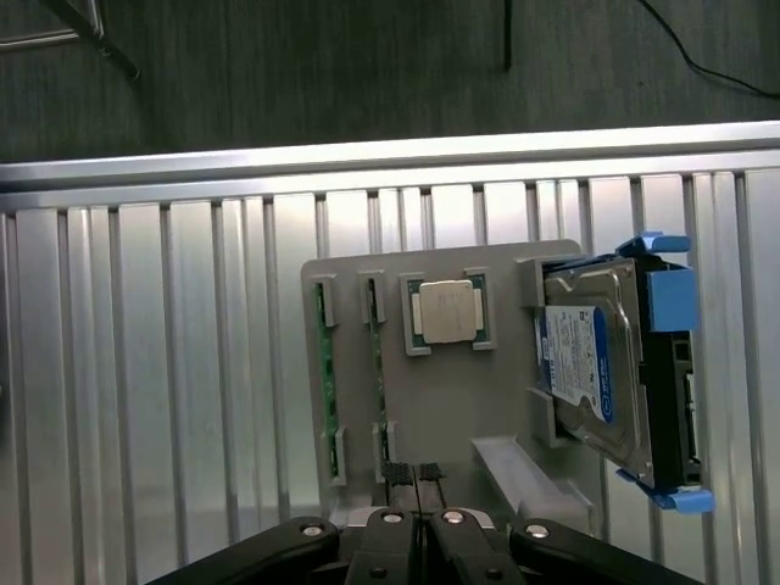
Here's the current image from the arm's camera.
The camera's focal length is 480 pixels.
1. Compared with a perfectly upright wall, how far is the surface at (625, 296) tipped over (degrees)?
6
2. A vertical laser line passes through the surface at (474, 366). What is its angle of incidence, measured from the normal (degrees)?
2
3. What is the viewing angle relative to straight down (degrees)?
2
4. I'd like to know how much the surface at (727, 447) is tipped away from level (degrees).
0
